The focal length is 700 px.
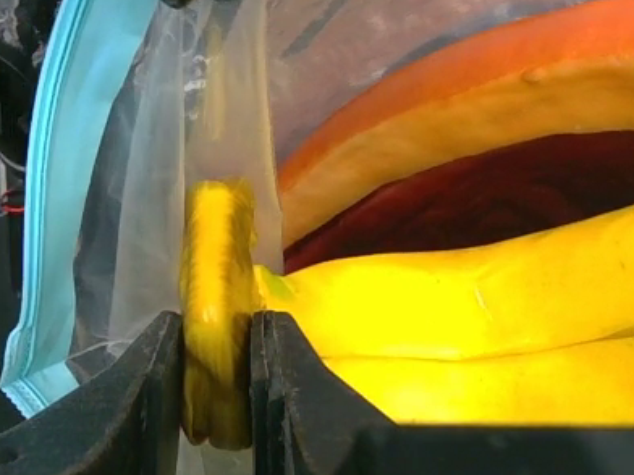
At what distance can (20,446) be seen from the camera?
73mm

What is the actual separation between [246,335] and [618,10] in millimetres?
129

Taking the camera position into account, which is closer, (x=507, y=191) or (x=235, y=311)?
(x=235, y=311)

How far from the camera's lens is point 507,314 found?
0.194m

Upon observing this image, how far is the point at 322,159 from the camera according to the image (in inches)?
8.07

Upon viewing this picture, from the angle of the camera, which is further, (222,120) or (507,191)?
(507,191)

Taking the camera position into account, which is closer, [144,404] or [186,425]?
[144,404]

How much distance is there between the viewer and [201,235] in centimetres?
13.2

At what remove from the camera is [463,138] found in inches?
7.91

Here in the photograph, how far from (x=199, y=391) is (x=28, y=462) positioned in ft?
0.196

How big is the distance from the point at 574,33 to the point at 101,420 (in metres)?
0.156

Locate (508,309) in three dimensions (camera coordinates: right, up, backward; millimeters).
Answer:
(51, -20, -194)

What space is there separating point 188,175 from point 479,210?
0.358ft

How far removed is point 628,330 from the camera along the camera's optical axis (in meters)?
0.184

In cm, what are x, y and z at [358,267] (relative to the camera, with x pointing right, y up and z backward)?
(1.1, -0.9, -20.1)

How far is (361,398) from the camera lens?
0.094m

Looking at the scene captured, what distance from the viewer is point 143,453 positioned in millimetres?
92

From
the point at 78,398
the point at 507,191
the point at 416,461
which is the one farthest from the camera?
the point at 507,191

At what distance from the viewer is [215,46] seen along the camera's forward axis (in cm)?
12.1

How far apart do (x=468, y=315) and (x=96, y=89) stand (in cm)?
12.1

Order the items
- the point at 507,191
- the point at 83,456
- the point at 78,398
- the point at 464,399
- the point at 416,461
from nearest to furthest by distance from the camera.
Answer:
the point at 416,461, the point at 83,456, the point at 78,398, the point at 464,399, the point at 507,191

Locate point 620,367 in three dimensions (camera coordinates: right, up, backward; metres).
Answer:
(0.074, -0.032, -0.178)

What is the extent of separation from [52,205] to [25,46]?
21.0 cm
